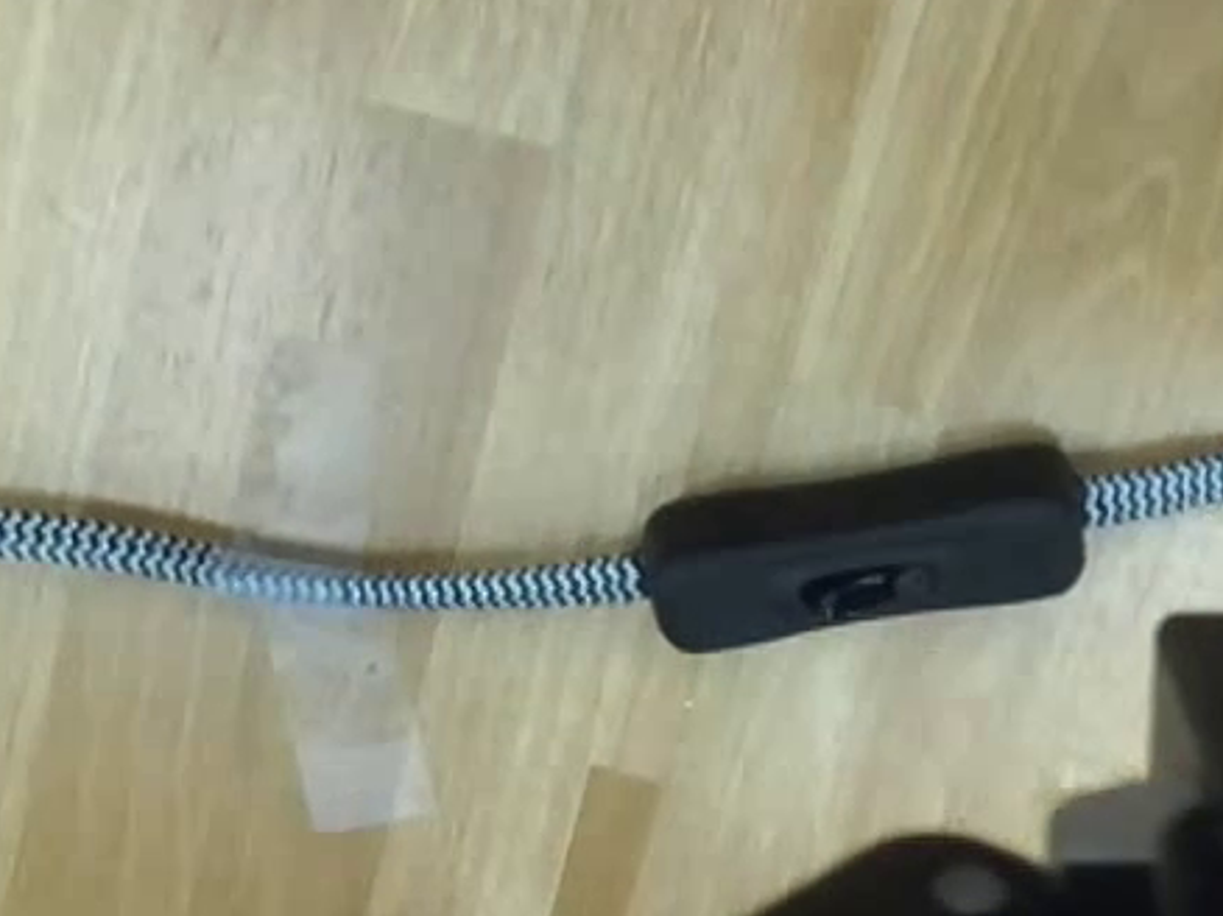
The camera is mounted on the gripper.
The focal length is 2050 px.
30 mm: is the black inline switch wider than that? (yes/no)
No.
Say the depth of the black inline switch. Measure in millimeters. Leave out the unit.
263
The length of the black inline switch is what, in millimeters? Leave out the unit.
57
